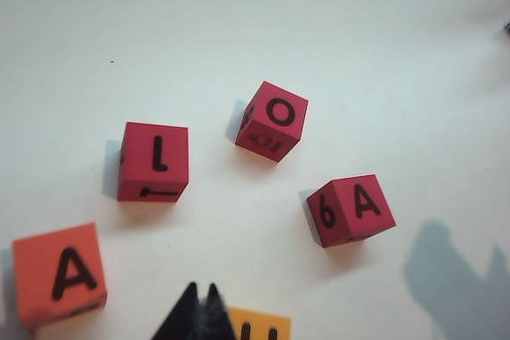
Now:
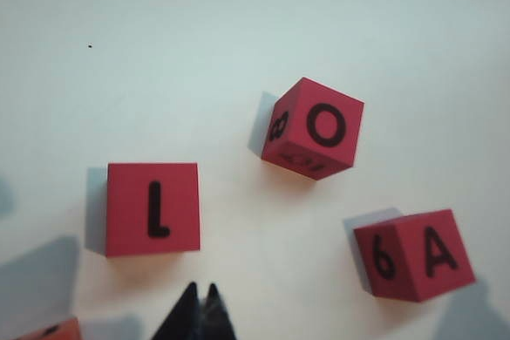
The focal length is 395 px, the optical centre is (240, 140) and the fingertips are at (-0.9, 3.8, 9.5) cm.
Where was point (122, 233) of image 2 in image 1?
[133, 165]
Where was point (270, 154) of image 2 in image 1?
[241, 139]
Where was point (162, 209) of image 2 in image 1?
[163, 153]
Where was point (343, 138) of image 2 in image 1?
[293, 120]
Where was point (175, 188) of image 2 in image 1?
[172, 142]
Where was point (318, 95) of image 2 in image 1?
[275, 93]
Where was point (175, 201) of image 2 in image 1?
[172, 150]
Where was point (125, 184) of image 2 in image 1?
[137, 135]
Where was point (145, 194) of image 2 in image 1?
[151, 143]
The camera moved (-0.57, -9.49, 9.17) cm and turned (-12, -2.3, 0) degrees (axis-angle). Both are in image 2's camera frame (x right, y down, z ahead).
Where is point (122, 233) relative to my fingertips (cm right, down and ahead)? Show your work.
In image 1: (133, 165)
Lens distortion: small
Without the rotation = (133, 165) rotated by (12, 2.3, 0) degrees = (149, 82)
Shift in y = 82 - 233 = -151 px
Pixels from centre = 82 - 140 = -58 px
Depth = (focal length × move down - pixels from centre × move ahead) / shift = (395 × (-9.49) - (-58) × 9.17) / (-151) = (-3748.55 - (-531.86)) / (-151) = -3216.69 / (-151) = 21.3 cm
Right of the camera = (x - centre x) × depth / focal length = (122 - 240) × 21.3 / 395 = -6.4 cm
Down from the camera = (y - centre y) × depth / focal length = (233 - 140) × 21.3 / 395 = 5.0 cm
From the fingertips = (right, down, depth) - fingertips = (-6.4, 5.0, 21.3) - (-0.9, 3.8, 9.5) = (-5.5, 1.2, 11.8) cm
Between the fingers? no
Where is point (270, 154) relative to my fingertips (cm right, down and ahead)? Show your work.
In image 1: (241, 139)
Lens distortion: small
Without the rotation = (241, 139) rotated by (12, 2.3, 0) degrees = (257, 55)
Shift in y = 55 - 154 = -99 px
Pixels from centre = 55 - 140 = -85 px
Depth = (focal length × move down - pixels from centre × move ahead) / shift = (395 × (-9.49) - (-85) × 9.17) / (-99) = (-3748.55 - (-779.45)) / (-99) = -2969.1 / (-99) = 30.0 cm
Right of the camera = (x - centre x) × depth / focal length = (270 - 240) × 30.0 / 395 = 2.3 cm
Down from the camera = (y - centre y) × depth / focal length = (154 - 140) × 30.0 / 395 = 1.1 cm
From the fingertips = (right, down, depth) - fingertips = (2.3, 1.1, 30.0) - (-0.9, 3.8, 9.5) = (3.2, -2.7, 20.5) cm
Between the fingers? no
